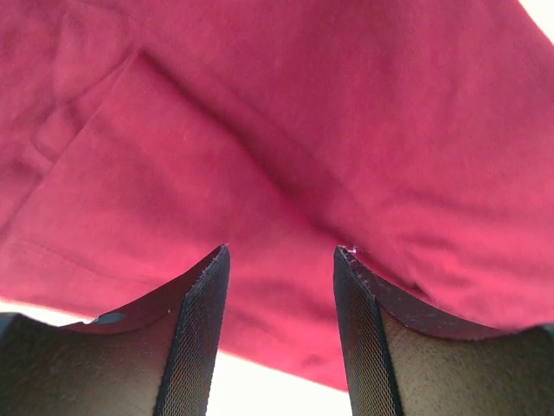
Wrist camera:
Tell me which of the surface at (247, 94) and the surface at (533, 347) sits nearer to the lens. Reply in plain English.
I'd say the surface at (533, 347).
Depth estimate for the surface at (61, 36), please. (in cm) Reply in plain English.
Roughly 12.4 centimetres.
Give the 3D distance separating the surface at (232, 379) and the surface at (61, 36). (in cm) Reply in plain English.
They're about 22.7 centimetres apart.
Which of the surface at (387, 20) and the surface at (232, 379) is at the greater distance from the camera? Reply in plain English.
The surface at (232, 379) is the farther one.
